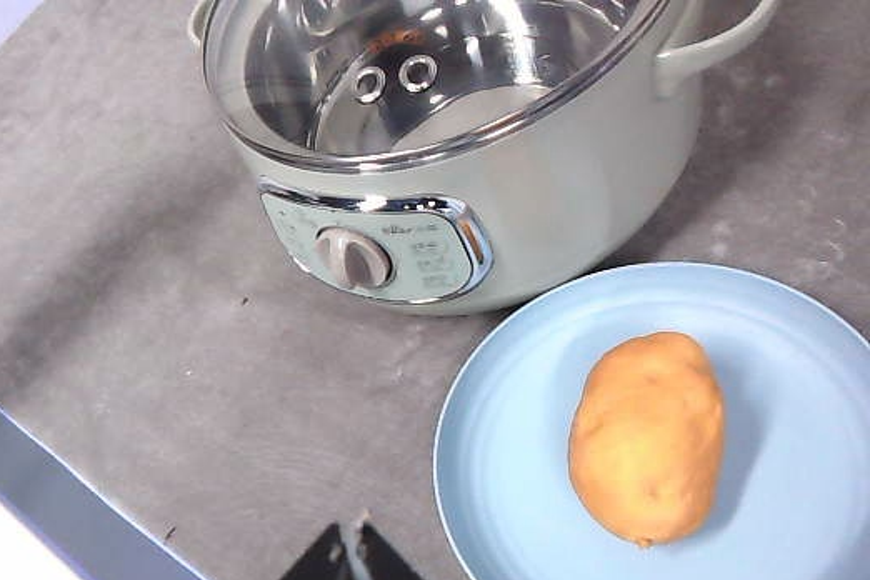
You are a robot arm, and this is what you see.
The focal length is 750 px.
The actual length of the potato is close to 9.2 centimeters.
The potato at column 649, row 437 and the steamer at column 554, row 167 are 12.1 centimeters apart.
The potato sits 30.3 centimeters from the camera.
